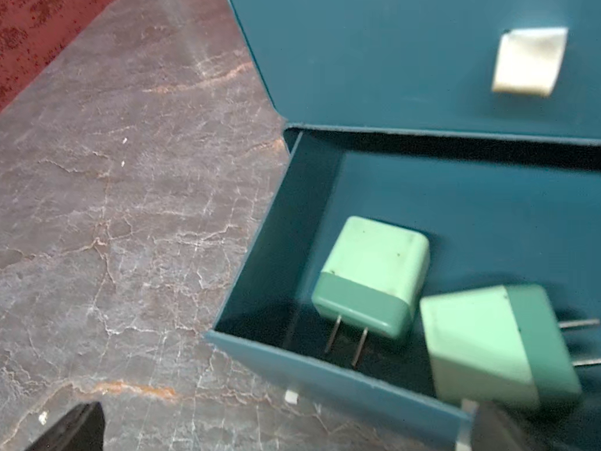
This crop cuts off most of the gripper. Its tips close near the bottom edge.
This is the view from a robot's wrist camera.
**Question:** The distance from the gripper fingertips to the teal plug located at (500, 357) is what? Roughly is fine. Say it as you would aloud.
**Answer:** Eighty-nine millimetres.

